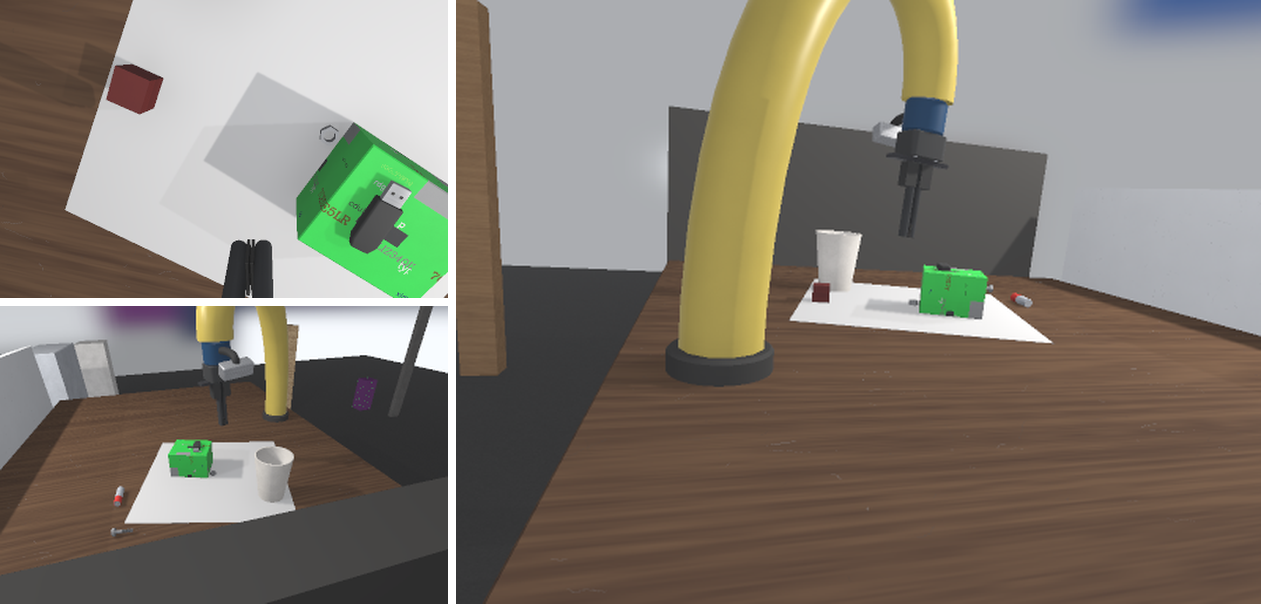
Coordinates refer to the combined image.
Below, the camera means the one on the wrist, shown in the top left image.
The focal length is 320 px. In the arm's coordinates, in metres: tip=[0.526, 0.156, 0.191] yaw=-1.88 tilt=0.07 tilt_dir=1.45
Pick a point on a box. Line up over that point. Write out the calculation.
Box: at (415, 234)
Spot straight below the gripper: (266, 174)
Gap right in the image ≈ 0.093 m
Gap up in the image ≈ -0.015 m
Image right, in the arm's axes = (cos(yaw), sin(yaw)) = (cos(-1.88), sin(-1.88)) = (-0.304, -0.953)
Image up, in the arm's axes = (-sin(yaw), cos(yaw)) = (0.953, -0.304)
Move = gap right × image right + gap up × image up = 0.093 × (-0.304, -0.953) + (-0.015) × (0.953, -0.304) = (-0.043, -0.084) m
New position = tip + move = (0.526, 0.156) + (-0.043, -0.084) = (0.483, 0.072) m
Distance to move = √((-0.043)² + (-0.084)²) = 0.094 m
Lined up to begin with (within 0.02 m)? 0.094 ≥ 0.02, so no
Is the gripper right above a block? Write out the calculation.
Block: at (134, 88)
Spot straight below the gripper: (266, 174)
Gap right in the image ≈ -0.087 m
Gap up in the image ≈ 0.072 m
Image right, in the arm's axes = (cos(yaw), sin(yaw)) = (cos(-1.88), sin(-1.88)) = (-0.304, -0.953)
Image up, in the arm's axes = (-sin(yaw), cos(yaw)) = (0.953, -0.304)
Move = gap right × image right + gap up × image up = -0.087 × (-0.304, -0.953) + 0.072 × (0.953, -0.304) = (0.095, 0.061) m
New position = tip + move = (0.526, 0.156) + (0.095, 0.061) = (0.621, 0.217) m
Distance to move = √(0.095² + 0.061²) = 0.113 m
Lined up (within 0.02 m)? 0.113 ≥ 0.02, so no
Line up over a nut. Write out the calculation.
Nut: at (328, 141)
Spot straight below the gripper: (266, 174)
Gap right in the image ≈ 0.047 m
Gap up in the image ≈ 0.028 m
Image right, in the arm's axes = (cos(yaw), sin(yaw)) = (cos(-1.88), sin(-1.88)) = (-0.304, -0.953)
Image up, in the arm's axes = (-sin(yaw), cos(yaw)) = (0.953, -0.304)
Move = gap right × image right + gap up × image up = 0.047 × (-0.304, -0.953) + 0.028 × (0.953, -0.304) = (0.012, -0.053) m
New position = tip + move = (0.526, 0.156) + (0.012, -0.053) = (0.538, 0.103) m
Distance to move = √(0.012² + (-0.053)²) = 0.054 m
Lined up to begin with (within 0.02 m)? 0.054 ≥ 0.02, so no
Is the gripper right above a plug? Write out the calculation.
Plug: at (379, 217)
Spot straight below the gripper: (266, 174)
Gap right in the image ≈ 0.069 m
Gap up in the image ≈ 0.001 m
Image right, in the arm's axes = (cos(yaw), sin(yaw)) = (cos(-1.88), sin(-1.88)) = (-0.304, -0.953)
Image up, in the arm's axes = (-sin(yaw), cos(yaw)) = (0.953, -0.304)
Move = gap right × image right + gap up × image up = 0.069 × (-0.304, -0.953) + 0.001 × (0.953, -0.304) = (-0.020, -0.066) m
New position = tip + move = (0.526, 0.156) + (-0.020, -0.066) = (0.506, 0.090) m
Distance to move = √((-0.020)² + (-0.066)²) = 0.069 m
Lined up (within 0.02 m)? 0.069 ≥ 0.02, so no
